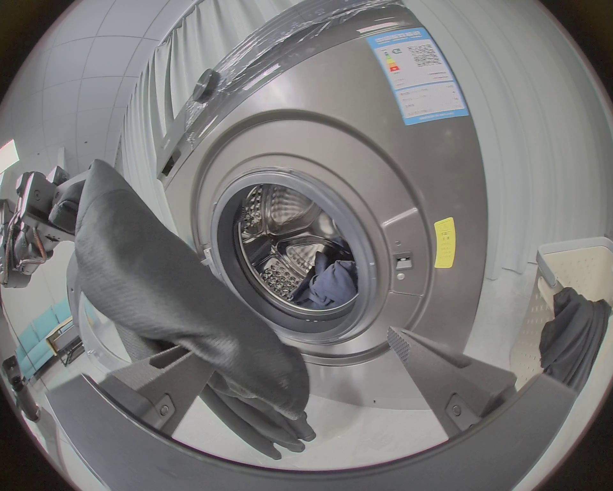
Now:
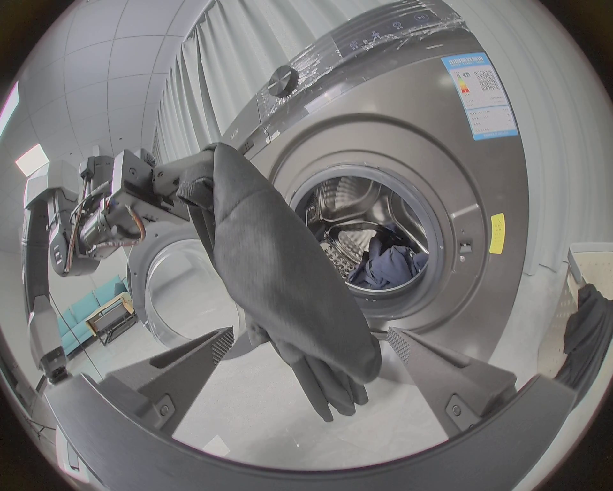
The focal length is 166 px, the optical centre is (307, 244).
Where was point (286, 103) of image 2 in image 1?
[206, 108]
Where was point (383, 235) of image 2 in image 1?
[331, 249]
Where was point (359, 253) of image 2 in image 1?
[309, 269]
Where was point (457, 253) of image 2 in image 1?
[394, 269]
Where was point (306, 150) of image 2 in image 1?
[225, 157]
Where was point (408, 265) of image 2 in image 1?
[354, 281]
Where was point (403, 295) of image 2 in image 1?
[344, 316]
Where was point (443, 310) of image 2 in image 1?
[387, 334]
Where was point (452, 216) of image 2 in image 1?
[384, 225]
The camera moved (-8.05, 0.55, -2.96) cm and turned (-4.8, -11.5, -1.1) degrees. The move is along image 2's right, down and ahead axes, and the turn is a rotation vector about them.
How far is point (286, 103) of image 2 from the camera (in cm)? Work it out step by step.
In image 1: (206, 108)
Lens distortion: too large to triangulate
Depth by eye ≈ 22.9 cm
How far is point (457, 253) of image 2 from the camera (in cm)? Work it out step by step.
In image 1: (394, 269)
Lens distortion: too large to triangulate
Depth by eye ≈ 19.2 cm
